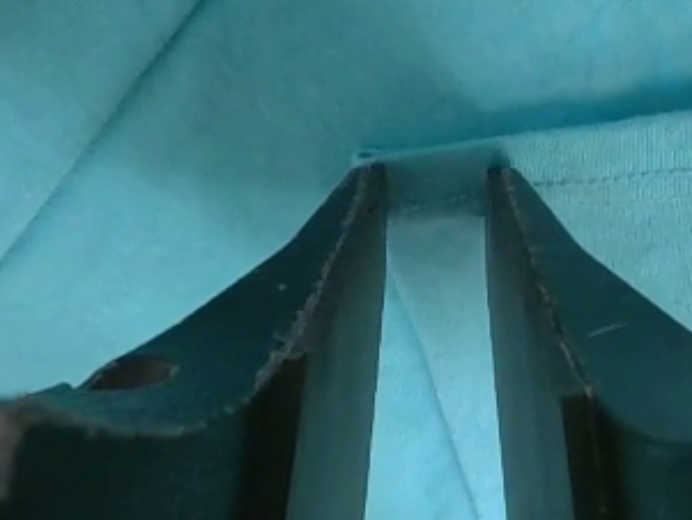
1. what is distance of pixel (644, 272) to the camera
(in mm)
Approx. 152 millimeters
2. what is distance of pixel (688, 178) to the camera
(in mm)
Approx. 139 millimeters
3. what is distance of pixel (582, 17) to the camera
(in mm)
Approx. 132 millimeters
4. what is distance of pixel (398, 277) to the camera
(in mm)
Approx. 158 millimeters
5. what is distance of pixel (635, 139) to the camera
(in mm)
Approx. 137 millimeters
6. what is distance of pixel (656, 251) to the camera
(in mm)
Approx. 149 millimeters
